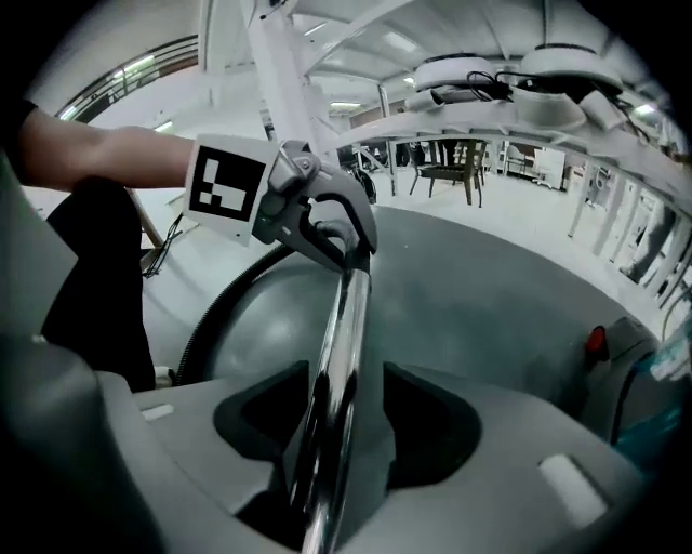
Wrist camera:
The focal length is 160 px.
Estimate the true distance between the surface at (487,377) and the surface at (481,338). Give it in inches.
2.2 inches.
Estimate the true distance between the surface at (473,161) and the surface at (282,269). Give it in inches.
52.3 inches.
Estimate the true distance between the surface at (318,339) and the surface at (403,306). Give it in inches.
5.5 inches.
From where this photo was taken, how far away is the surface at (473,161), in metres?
0.783 metres.
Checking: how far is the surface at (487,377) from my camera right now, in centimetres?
14.2 centimetres.
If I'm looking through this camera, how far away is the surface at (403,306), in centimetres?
24.9 centimetres.
